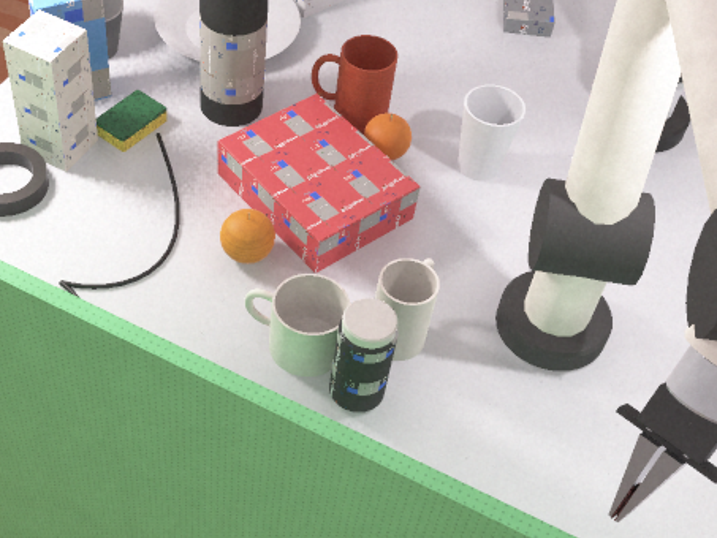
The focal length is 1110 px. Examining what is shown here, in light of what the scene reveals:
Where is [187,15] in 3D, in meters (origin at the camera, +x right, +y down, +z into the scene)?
(-0.258, -0.383, 1.669)

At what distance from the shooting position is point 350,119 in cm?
152.8

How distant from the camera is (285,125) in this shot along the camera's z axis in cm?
145.3

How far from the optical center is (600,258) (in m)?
1.189

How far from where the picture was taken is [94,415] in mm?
1163

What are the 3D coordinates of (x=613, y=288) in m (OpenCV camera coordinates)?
(0.317, 0.025, 1.414)

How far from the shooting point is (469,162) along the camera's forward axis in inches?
58.67

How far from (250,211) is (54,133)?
27.9 centimetres

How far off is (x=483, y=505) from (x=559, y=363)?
38.4cm

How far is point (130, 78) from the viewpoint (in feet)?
5.162

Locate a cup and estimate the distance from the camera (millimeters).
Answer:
(483, 136), 1441 millimeters

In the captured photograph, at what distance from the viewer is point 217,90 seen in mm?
1486

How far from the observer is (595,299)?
1.274 m
